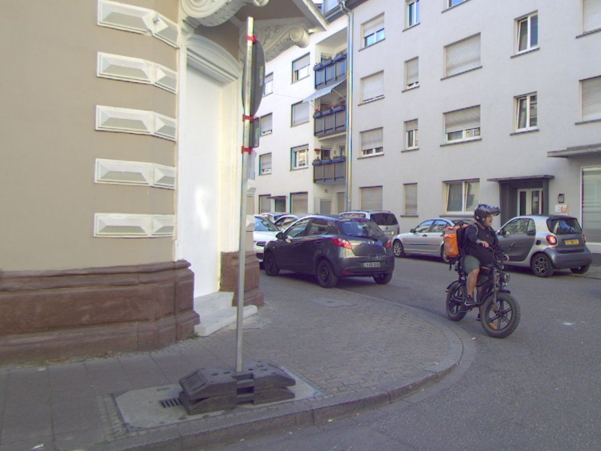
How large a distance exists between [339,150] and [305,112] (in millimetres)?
3106

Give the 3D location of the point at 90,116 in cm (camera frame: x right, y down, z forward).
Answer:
(-215, -109, 570)

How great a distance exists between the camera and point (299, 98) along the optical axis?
31.0 metres

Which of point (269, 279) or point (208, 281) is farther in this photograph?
point (269, 279)

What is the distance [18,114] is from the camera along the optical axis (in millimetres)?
5451

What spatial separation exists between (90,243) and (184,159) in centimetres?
184

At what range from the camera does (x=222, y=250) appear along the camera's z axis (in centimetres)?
796

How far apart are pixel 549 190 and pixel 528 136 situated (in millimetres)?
2026

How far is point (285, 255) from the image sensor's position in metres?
12.3

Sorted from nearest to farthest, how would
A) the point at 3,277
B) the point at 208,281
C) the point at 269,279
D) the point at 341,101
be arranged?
the point at 3,277, the point at 208,281, the point at 269,279, the point at 341,101

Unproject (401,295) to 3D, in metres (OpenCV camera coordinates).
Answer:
(1.88, 1.25, 9.61)

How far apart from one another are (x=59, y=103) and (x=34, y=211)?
3.53ft

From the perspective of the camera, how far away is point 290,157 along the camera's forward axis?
34648 mm

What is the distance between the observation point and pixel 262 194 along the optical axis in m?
38.8

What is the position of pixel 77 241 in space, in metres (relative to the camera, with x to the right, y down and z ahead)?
(-2.25, 0.15, 5.70)

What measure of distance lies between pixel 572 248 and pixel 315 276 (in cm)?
687

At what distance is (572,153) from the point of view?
51.9 ft

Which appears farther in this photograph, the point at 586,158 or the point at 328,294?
the point at 586,158

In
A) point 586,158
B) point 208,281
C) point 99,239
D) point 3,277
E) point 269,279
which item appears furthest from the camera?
point 586,158

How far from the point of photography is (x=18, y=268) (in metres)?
5.45

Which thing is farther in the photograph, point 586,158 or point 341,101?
point 341,101

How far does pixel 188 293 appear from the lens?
24.3 ft

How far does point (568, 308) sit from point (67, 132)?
24.1ft
